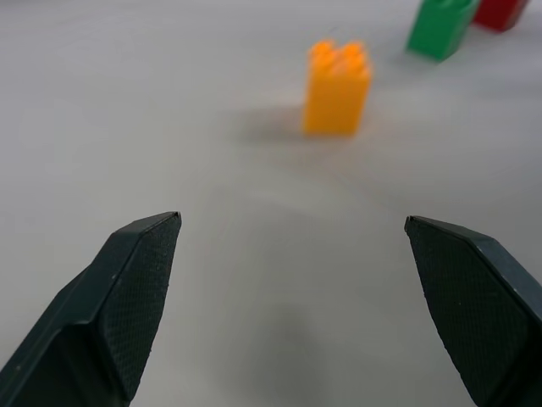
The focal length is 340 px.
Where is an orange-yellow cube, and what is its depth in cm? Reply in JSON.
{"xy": [340, 72], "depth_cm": 17.8}
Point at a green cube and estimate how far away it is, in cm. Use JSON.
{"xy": [443, 20], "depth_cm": 24.5}
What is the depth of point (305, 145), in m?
0.193
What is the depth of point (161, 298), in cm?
8.3
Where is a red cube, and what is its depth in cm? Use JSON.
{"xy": [505, 17], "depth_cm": 27.8}
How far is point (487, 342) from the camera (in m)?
0.065
